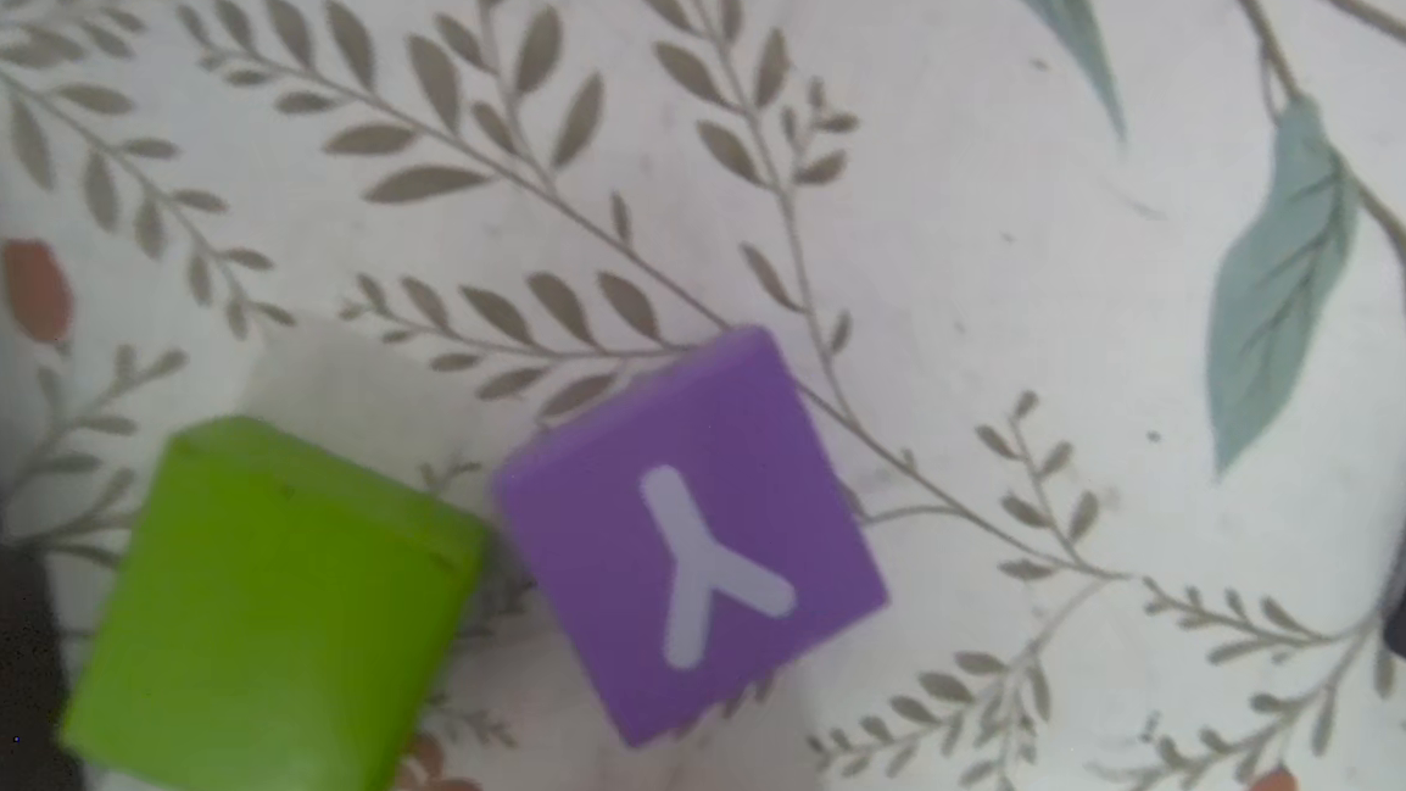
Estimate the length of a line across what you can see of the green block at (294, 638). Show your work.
Real size ≈ 2.9 cm
Endpoints: (121, 570), (427, 691)
Size in pixels = √((427 - 121)² + (691 - 570)²) = 329 px
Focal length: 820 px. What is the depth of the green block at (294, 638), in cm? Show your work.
Depth = focal length × real size / size in pixels = 820 × 2.9 / 329 = 7.2 cm
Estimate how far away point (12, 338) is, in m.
0.085
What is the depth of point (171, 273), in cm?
8.6
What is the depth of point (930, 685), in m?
0.102
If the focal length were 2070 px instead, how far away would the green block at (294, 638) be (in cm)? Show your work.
Depth = focal length × real size / size in pixels = 2070 × 2.9 / 329 = 18.2 cm
